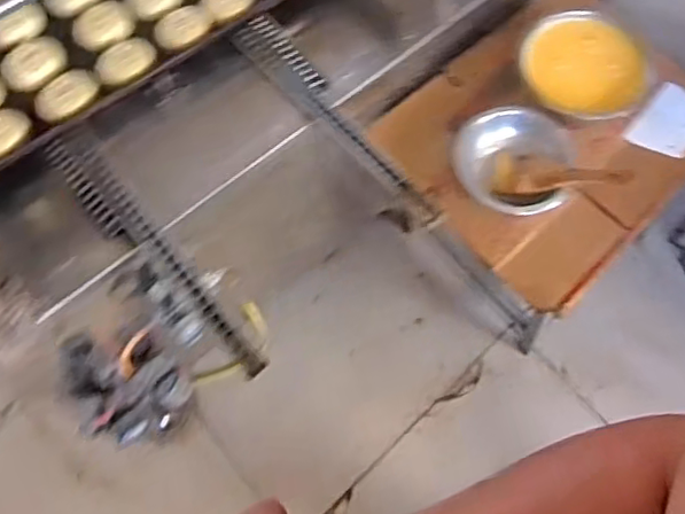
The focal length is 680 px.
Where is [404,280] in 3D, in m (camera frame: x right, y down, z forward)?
(0.147, 0.042, 1.548)

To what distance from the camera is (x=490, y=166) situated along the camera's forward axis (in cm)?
104.3

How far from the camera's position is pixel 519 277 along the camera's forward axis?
100.0 cm

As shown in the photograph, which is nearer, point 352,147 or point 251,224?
point 352,147

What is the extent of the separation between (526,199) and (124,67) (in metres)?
0.630

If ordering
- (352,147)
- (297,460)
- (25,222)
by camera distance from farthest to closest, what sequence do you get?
(297,460) → (25,222) → (352,147)

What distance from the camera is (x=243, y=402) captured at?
149.5cm

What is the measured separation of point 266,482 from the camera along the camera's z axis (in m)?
1.471

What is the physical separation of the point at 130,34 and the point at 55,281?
1.245 ft

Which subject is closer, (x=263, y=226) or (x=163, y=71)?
(x=163, y=71)

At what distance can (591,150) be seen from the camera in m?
1.048

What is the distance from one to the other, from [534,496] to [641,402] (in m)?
1.161

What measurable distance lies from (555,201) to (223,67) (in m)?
0.560

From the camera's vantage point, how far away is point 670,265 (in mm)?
1541

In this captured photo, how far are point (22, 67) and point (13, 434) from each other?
0.769 meters

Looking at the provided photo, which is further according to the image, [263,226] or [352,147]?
[263,226]

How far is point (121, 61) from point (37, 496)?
0.878 m

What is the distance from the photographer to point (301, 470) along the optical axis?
1484mm

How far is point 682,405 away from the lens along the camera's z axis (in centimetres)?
140.5

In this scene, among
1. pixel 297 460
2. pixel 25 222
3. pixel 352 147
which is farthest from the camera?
pixel 297 460

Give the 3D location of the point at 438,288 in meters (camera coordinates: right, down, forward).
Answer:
(0.224, 0.061, 1.542)

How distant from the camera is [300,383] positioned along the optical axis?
1.517 meters

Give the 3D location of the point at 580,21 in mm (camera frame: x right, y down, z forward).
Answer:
(406, -402, 1059)
